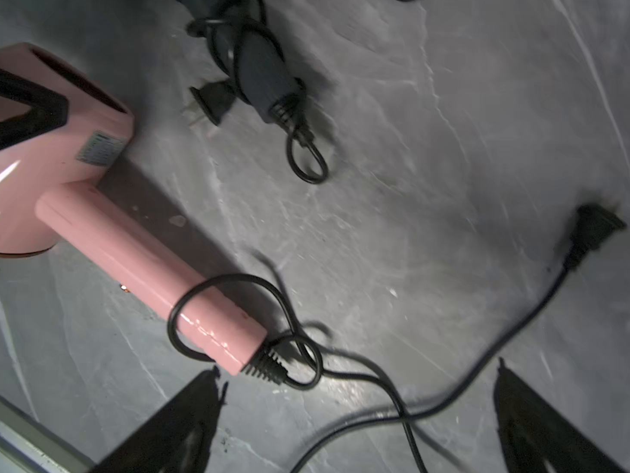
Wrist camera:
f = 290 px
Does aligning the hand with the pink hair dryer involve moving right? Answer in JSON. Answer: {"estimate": false}
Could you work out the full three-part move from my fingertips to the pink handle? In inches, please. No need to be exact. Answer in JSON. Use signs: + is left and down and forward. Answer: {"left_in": 7, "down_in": 0, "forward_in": 4}
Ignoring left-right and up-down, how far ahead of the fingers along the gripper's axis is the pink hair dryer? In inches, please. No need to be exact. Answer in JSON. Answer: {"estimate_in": 4}
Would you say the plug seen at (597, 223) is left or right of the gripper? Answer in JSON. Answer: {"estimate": "right"}
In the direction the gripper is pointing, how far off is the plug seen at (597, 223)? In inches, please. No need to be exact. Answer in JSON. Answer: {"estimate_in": 5}
